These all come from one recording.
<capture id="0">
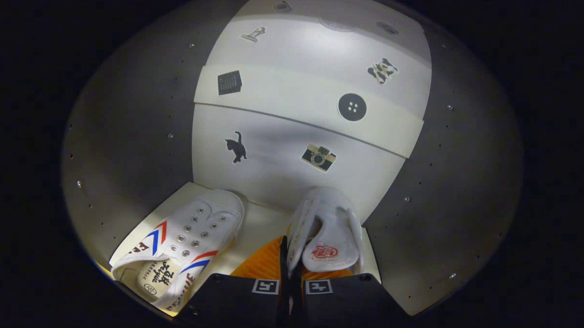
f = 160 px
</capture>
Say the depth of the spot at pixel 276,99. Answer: 18.8 cm
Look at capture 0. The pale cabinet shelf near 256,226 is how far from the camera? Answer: 20.5 cm
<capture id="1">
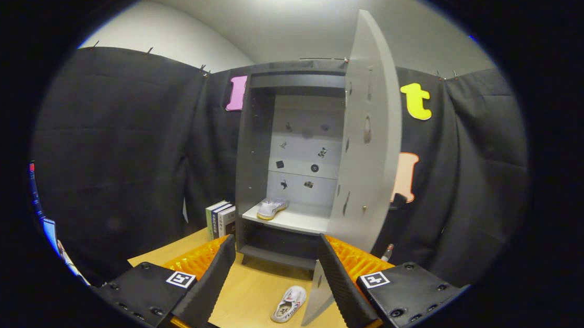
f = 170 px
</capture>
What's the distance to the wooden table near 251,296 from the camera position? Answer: 42.3 cm
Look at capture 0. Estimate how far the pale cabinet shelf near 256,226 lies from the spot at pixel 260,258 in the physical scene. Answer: 11.8 cm
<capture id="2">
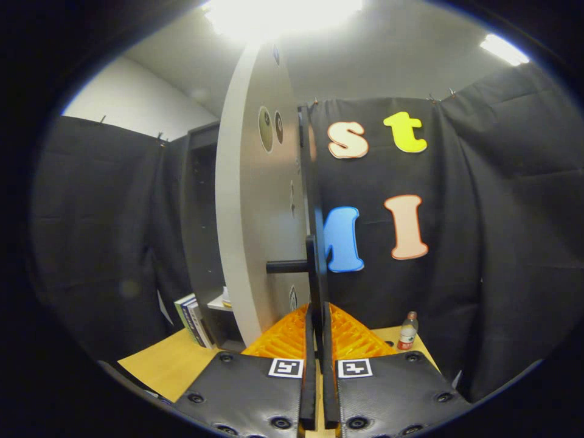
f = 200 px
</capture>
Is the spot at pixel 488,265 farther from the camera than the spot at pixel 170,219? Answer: No
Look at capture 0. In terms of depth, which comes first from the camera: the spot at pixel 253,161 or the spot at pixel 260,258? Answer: The spot at pixel 260,258
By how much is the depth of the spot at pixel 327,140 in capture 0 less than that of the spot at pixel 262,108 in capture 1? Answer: 47.6 cm
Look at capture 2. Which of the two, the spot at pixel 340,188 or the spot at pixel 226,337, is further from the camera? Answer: The spot at pixel 340,188
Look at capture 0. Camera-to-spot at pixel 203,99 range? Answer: 19.4 cm
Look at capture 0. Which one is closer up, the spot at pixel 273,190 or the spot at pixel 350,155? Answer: The spot at pixel 350,155
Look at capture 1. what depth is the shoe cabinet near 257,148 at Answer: 67.5 cm
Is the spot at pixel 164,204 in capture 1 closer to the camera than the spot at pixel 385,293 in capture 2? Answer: No
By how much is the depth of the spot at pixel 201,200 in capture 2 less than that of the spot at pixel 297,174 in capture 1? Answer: 23.3 cm
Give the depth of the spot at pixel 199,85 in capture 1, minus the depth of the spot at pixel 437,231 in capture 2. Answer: 33.6 cm
